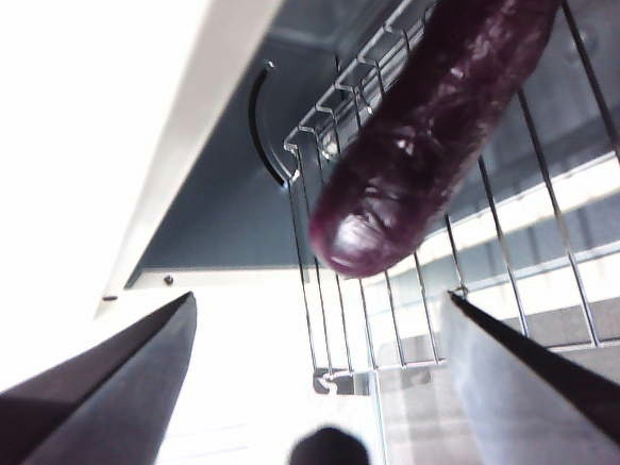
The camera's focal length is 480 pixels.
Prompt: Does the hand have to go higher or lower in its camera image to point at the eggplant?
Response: up

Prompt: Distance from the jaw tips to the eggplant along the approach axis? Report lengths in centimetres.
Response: 2.7

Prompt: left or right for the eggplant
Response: right

